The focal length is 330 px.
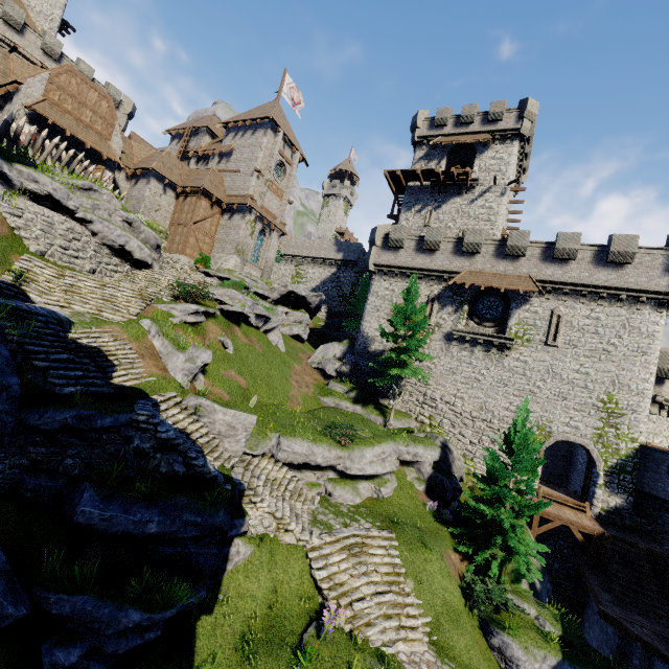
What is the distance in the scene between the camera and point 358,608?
1121 centimetres

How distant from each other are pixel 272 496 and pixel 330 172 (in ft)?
256

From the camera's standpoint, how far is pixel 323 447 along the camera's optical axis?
53.8 ft

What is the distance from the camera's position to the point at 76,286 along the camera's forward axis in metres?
16.1

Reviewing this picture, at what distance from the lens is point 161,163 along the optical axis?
30.6 metres

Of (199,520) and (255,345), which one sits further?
(255,345)

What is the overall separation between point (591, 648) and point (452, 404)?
44.0ft

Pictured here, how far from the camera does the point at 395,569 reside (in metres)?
13.1

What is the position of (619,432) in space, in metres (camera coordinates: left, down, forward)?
(-17.46, 5.99, 20.50)

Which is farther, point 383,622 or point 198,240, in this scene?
point 198,240

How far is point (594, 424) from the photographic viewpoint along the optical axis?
21.1 m

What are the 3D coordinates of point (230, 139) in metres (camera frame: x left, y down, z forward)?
(10.96, -20.54, 35.25)

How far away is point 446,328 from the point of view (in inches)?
1018

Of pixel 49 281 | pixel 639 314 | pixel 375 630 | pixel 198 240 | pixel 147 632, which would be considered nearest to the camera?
pixel 147 632

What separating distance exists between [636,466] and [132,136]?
223 ft

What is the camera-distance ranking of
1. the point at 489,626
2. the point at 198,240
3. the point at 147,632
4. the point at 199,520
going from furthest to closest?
the point at 198,240, the point at 489,626, the point at 199,520, the point at 147,632

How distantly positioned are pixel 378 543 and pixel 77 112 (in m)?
33.9

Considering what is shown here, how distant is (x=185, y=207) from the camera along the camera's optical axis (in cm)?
3152

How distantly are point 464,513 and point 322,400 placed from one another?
11.5 meters

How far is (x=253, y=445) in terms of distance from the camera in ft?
48.8

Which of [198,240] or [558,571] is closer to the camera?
[558,571]

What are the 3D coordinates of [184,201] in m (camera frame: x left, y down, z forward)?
(14.24, -12.65, 31.75)

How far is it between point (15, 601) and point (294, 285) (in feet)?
95.2
